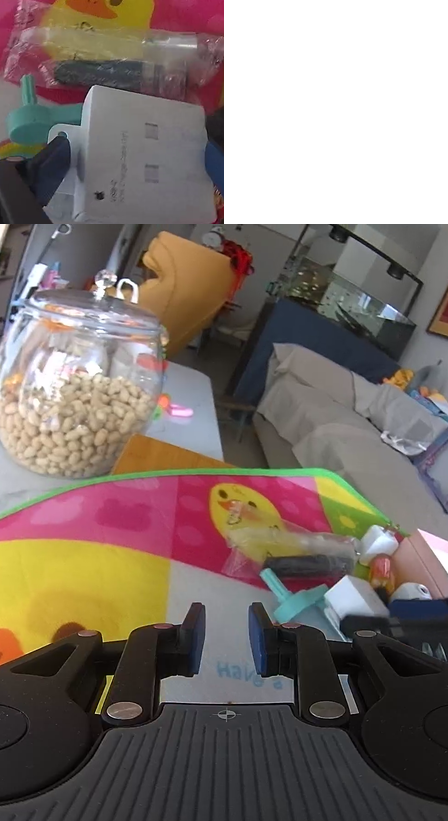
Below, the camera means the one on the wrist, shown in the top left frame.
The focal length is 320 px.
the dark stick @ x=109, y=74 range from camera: 20.8 centimeters
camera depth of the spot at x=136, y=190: 12.7 centimeters
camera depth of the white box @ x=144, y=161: 13.5 centimeters
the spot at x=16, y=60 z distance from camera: 22.9 centimeters
